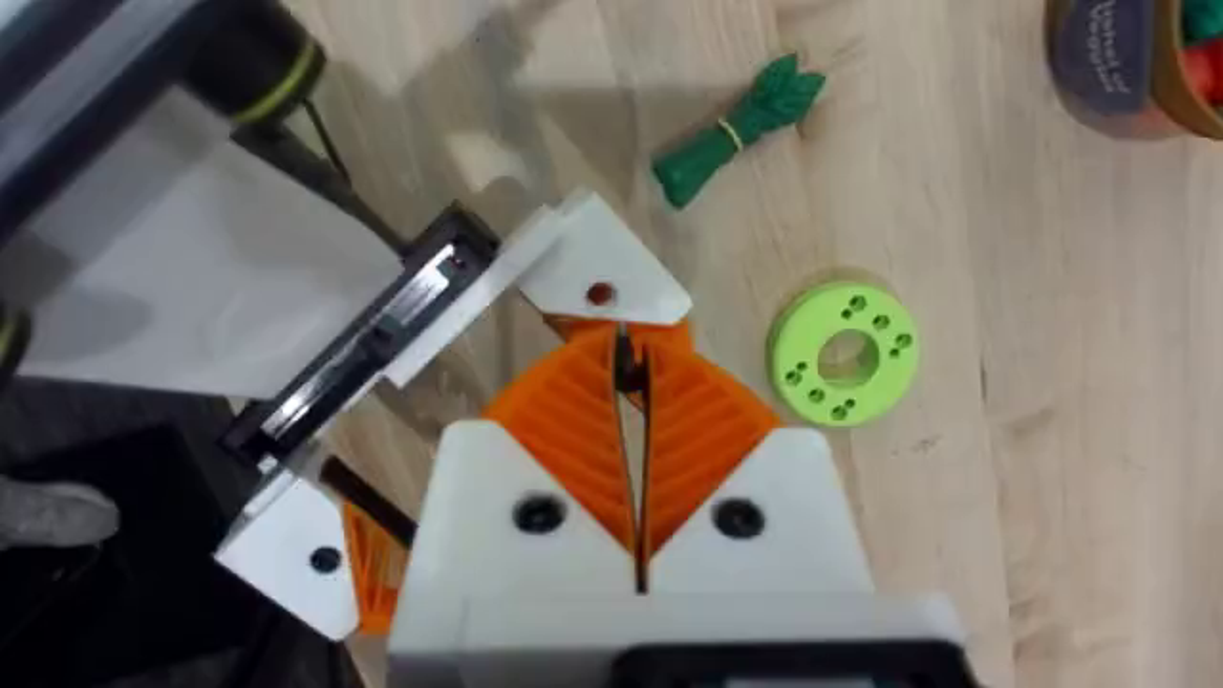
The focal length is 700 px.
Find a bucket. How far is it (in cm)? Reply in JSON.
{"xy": [1128, 56], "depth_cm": 32.9}
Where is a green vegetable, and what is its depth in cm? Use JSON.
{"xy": [736, 125], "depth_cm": 37.2}
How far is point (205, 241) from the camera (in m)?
0.147
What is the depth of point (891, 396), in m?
0.426
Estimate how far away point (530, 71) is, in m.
0.375
